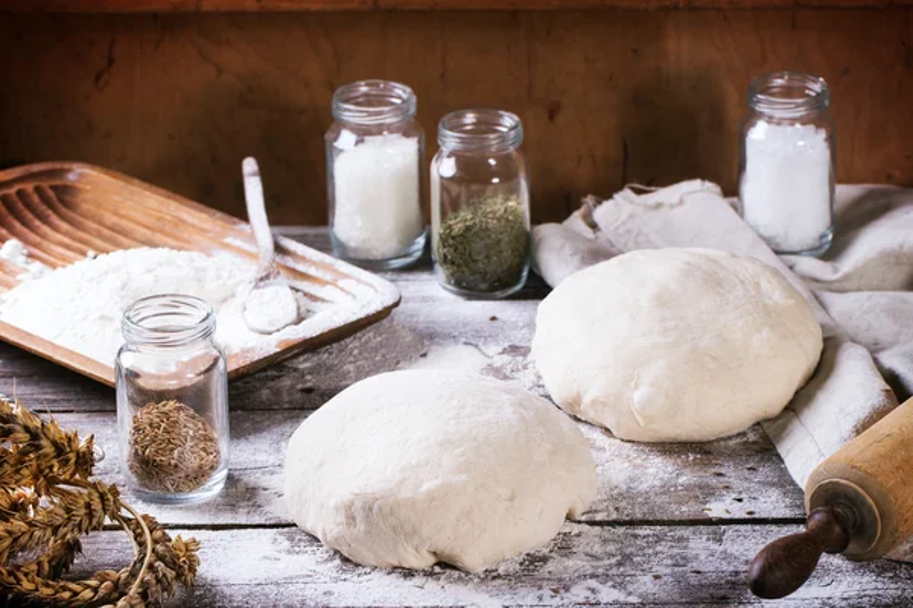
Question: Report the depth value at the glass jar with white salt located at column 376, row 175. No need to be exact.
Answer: 135 cm

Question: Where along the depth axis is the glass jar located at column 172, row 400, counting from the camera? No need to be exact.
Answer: 106 cm

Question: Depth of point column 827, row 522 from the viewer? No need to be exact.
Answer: 96 cm

